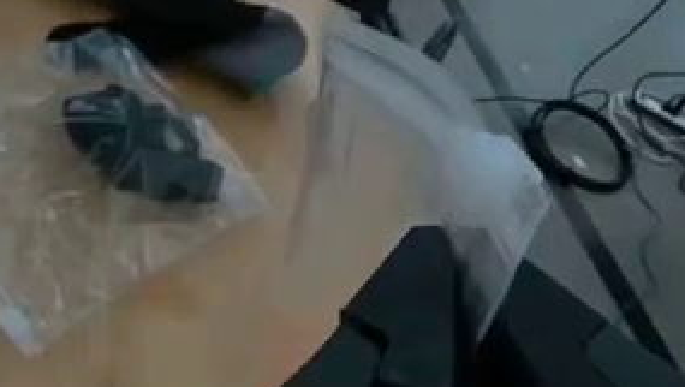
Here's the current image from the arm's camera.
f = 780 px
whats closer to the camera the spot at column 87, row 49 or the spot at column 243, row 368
the spot at column 243, row 368

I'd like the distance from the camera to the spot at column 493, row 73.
roughly 2.06 m

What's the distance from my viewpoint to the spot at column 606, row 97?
roughly 2.15 m

